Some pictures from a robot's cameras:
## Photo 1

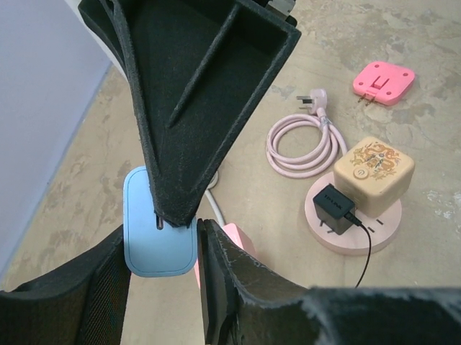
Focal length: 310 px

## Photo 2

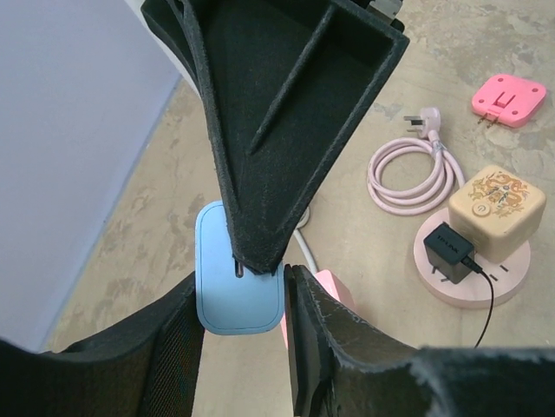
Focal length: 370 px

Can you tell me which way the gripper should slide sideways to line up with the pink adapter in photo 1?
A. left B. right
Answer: B
